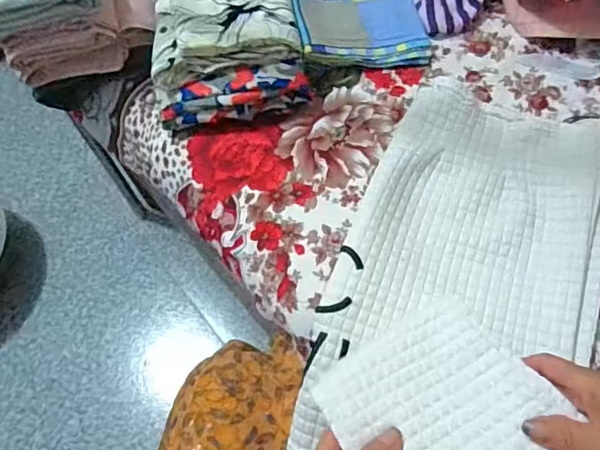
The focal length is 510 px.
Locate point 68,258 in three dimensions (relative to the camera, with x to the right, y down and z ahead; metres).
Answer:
(-0.441, 0.065, 1.019)

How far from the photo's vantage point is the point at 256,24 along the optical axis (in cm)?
53.0

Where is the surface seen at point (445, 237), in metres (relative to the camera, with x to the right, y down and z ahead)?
(0.141, 0.011, 0.472)

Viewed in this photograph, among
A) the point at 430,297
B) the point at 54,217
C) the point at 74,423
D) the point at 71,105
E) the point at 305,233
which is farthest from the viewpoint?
the point at 54,217

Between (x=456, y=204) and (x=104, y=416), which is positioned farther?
(x=104, y=416)

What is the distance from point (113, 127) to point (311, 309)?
34.3 centimetres

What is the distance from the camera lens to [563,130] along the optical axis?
1.610ft

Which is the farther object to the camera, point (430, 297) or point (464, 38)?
point (464, 38)

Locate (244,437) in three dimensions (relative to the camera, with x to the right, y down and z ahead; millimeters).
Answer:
(-49, 199, 485)

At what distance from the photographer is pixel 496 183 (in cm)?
48.6

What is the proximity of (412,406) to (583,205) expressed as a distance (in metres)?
0.252

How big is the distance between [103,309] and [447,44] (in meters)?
0.760

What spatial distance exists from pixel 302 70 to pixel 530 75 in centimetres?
25.7

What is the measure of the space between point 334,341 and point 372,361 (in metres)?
0.046

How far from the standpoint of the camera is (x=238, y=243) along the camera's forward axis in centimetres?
50.5

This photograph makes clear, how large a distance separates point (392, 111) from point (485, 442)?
1.115 feet

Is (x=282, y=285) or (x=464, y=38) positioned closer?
(x=282, y=285)

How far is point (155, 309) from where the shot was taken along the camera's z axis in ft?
3.180

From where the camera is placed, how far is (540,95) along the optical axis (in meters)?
0.538

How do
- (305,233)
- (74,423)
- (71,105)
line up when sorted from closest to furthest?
(305,233) → (71,105) → (74,423)

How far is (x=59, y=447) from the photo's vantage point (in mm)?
867

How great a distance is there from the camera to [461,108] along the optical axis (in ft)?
1.679

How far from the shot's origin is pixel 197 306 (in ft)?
3.152
